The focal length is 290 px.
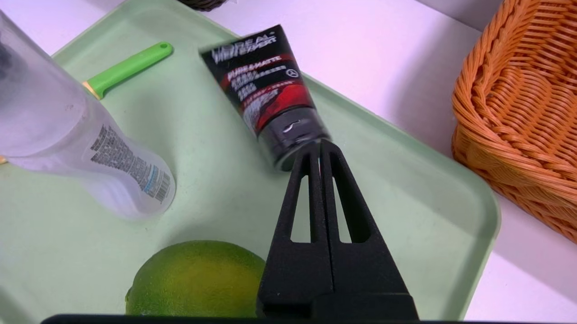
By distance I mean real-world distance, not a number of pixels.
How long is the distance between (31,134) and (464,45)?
34.6 centimetres

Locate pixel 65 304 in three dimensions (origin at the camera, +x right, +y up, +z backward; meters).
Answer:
(-0.149, -0.093, -0.191)

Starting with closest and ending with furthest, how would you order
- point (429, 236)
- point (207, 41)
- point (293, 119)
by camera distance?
1. point (293, 119)
2. point (429, 236)
3. point (207, 41)

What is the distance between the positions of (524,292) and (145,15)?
0.400 metres

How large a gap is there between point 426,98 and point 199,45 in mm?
217

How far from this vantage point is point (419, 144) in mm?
236

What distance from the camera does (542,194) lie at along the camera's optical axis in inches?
7.36

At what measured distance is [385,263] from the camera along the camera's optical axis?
73 mm

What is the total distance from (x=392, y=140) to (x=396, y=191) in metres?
0.044

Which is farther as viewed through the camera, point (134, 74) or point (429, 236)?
point (134, 74)

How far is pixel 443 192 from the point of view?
9.02 inches

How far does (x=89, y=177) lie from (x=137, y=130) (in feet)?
0.359

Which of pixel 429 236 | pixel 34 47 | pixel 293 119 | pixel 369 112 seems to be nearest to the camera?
pixel 34 47

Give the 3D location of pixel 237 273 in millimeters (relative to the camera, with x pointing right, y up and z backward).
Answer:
(-27, -57, -151)

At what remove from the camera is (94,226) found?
0.691ft

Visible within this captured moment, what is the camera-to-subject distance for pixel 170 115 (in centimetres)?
24.7

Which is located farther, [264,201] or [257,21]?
[257,21]

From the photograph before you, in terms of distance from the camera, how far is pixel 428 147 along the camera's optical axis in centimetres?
23.4

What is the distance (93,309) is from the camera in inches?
7.49

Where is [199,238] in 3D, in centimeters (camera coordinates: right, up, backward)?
(-6.6, -5.4, -21.0)

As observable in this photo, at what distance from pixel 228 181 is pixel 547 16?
0.960ft

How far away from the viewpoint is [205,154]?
0.772 ft

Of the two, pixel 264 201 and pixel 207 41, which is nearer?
pixel 264 201
